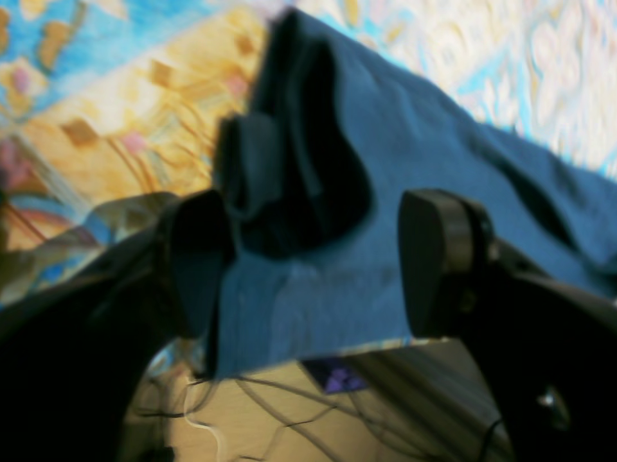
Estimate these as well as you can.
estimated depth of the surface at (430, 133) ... 17.8 centimetres
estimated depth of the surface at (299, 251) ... 14.9 centimetres
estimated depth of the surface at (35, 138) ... 11.2 centimetres
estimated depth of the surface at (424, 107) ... 18.3 centimetres
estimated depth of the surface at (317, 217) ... 14.8 centimetres
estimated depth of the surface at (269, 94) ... 13.7 centimetres
